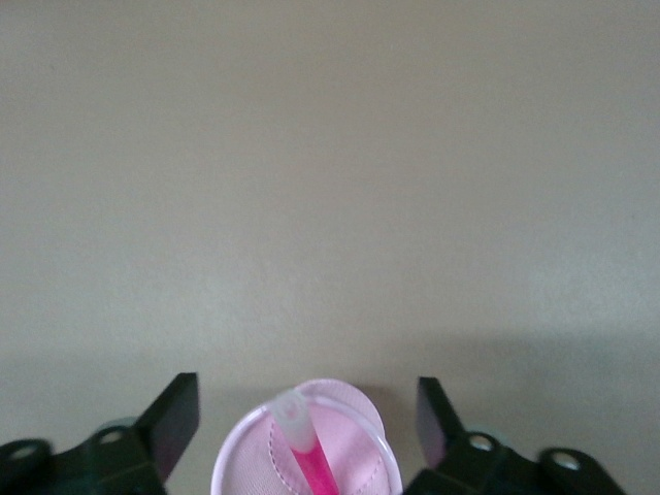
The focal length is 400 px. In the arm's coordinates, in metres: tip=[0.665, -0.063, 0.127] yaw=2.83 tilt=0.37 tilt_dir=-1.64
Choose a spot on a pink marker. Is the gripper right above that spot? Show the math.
Pink marker: at (290, 411)
Spot straight below the gripper: (317, 396)
Offset right in the picture ≈ -0.012 m
Offset up in the picture ≈ -0.006 m
Picture right, in the arm's axes = (cos(yaw), sin(yaw)) = (cos(2.83), sin(2.83)) = (-0.952, 0.307)
Picture up, in the arm's axes = (-sin(yaw), cos(yaw)) = (-0.307, -0.952)
Move = offset right · picture right + offset up · picture up = -0.012 · (-0.952, 0.307) + (-0.006) · (-0.307, -0.952) = (0.013, 0.002) m
New position = tip + move = (0.665, -0.063) + (0.013, 0.002) = (0.678, -0.061) m
Distance to move = √(0.013² + 0.002²) = 0.013 m
Lined up (within 0.02 m)? 0.013 < 0.02, so yes
